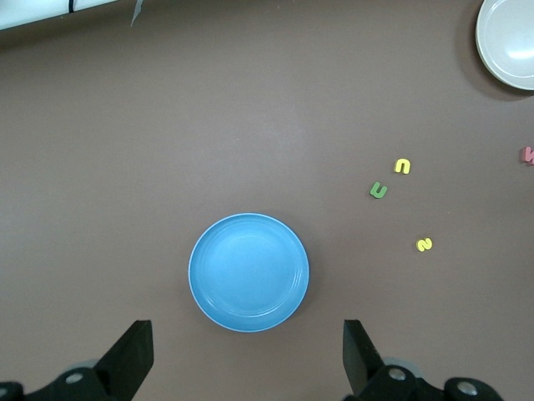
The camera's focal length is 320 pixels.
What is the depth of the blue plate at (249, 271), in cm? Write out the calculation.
Real span: about 19.7 cm
Edge pixels: (188, 272), (308, 272)
Apparent span = 308 - 188 = 120 px
Distance from the camera = focal length * real span / apparent span = 320 * 19.7 / 120 = 52.5 cm
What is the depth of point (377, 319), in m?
0.562
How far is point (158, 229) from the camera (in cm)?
55.0
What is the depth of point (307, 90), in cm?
54.6
